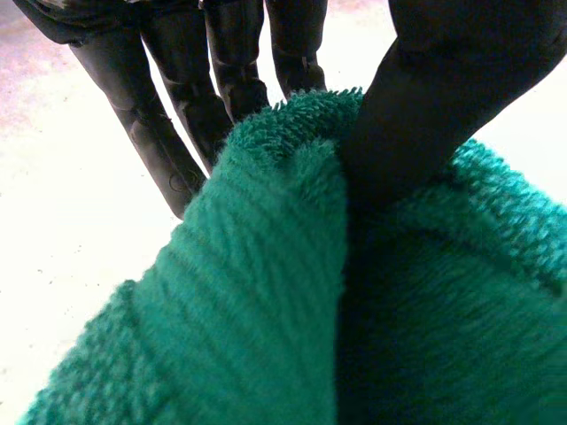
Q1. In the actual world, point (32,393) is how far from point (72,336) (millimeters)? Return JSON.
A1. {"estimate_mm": 106}

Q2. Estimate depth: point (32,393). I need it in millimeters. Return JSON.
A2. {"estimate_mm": 606}

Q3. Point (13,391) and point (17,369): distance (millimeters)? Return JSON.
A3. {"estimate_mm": 35}

